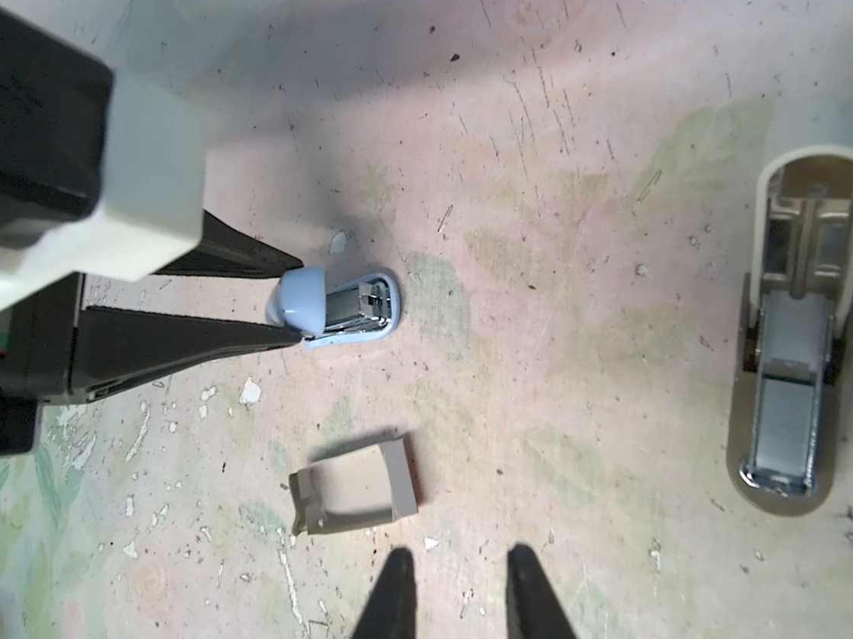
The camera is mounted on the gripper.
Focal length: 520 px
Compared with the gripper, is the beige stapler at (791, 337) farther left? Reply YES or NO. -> NO
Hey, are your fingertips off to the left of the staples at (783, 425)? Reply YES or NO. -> YES
